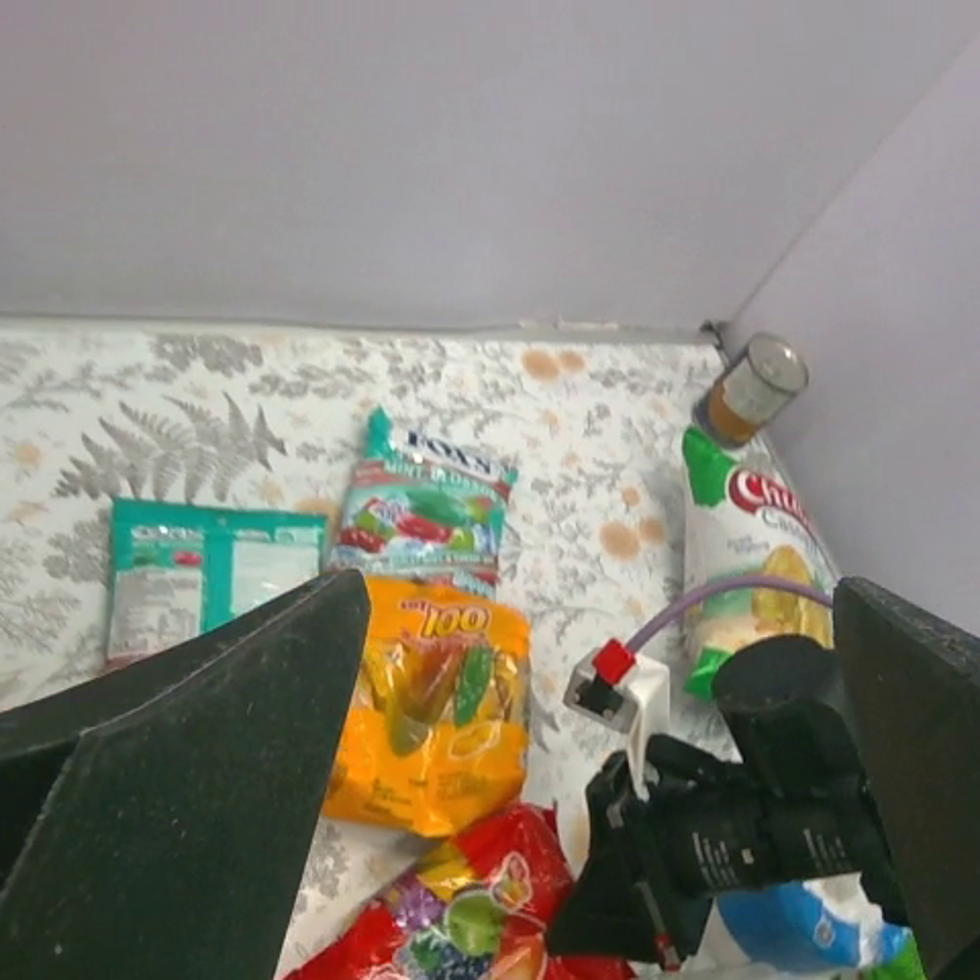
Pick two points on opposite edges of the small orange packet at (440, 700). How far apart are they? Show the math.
True span ~ 16.2 cm
Endpoints: (416, 832), (461, 593)
Span in the image = sqrt((461 - 416)**2 + (832 - 593)**2) = 243 px
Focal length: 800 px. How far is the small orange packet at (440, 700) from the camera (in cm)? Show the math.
Distance from the camera = focal length * true span / span in the image = 800 * 16.2 / 243 = 53.3 cm
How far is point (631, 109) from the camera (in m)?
0.654
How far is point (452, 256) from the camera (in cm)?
71.6
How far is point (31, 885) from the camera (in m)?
0.065
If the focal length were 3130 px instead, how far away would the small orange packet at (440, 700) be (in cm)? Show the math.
Distance from the camera = focal length * true span / span in the image = 3130 * 16.2 / 243 = 208.7 cm
